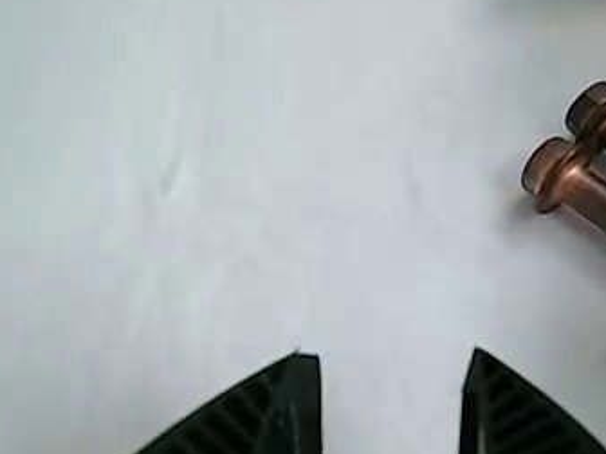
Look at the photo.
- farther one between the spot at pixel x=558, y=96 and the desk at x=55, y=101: the desk at x=55, y=101
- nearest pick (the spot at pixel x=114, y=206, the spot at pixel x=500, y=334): the spot at pixel x=500, y=334
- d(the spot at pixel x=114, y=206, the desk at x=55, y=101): 2.1 inches
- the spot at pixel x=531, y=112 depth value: 8.6 inches
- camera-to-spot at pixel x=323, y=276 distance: 8.4 inches
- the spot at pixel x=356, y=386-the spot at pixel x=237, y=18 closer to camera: the spot at pixel x=356, y=386
